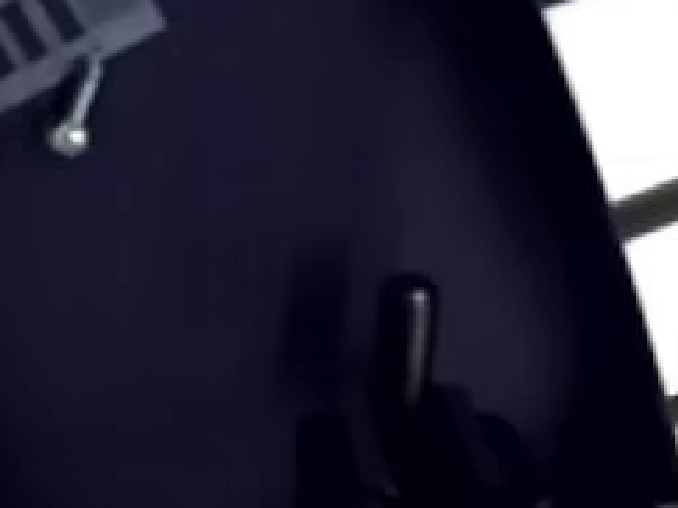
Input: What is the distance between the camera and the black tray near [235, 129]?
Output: approximately 17.4 cm
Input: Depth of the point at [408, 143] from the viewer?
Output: approximately 18.1 cm
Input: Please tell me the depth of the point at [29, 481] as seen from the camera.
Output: approximately 19.5 cm
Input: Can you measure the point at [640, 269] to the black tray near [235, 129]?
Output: approximately 8.7 cm
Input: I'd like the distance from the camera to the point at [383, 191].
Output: approximately 18.4 cm
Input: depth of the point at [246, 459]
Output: approximately 20.2 cm
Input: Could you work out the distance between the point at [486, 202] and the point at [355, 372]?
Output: approximately 4.0 cm
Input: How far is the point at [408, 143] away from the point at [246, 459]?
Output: approximately 6.8 cm
